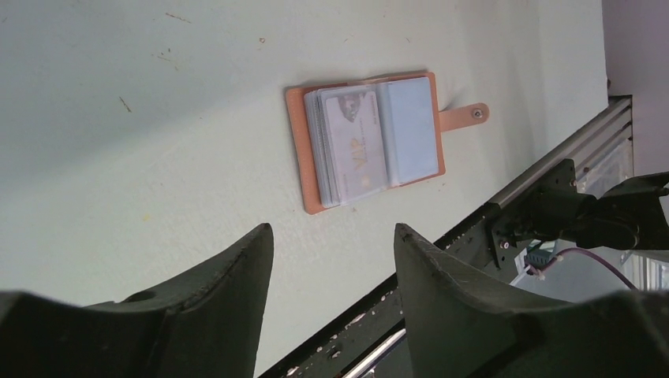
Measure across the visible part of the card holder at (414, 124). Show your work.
Real span ≈ 10.2 cm
Edges: (382, 77), (401, 186)
Span in pixels = √((401 − 382)² + (186 − 77)²) = 111 px
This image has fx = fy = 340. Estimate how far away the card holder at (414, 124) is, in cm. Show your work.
Distance = focal length × real span ÷ span in pixels = 340 × 10.2 ÷ 111 = 31.2 cm
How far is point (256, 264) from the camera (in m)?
0.113
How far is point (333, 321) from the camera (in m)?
0.322
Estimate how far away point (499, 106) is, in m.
0.406
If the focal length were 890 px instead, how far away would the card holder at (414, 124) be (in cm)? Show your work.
Distance = focal length × real span ÷ span in pixels = 890 × 10.2 ÷ 111 = 81.8 cm
